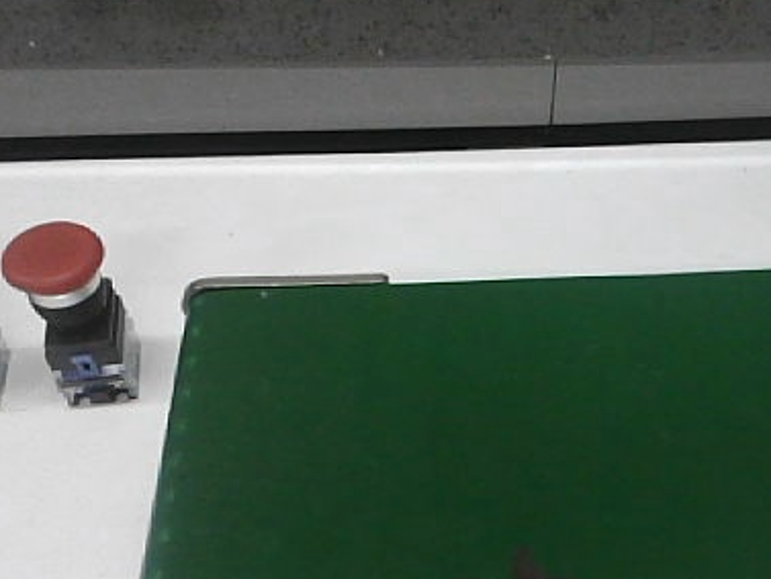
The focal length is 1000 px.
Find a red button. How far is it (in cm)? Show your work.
Position in the image: (54, 258)
Opposite edges: (3, 258), (101, 258)
Span in the image = 101 - 3 = 98 px
Actual span ≈ 3.7 cm
Distance from the camera = focal length × actual span / span in the image = 1000 × 3.7 / 98 = 37.8 cm
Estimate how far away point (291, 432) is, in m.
0.353
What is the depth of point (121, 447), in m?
0.432
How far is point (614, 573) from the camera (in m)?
0.321
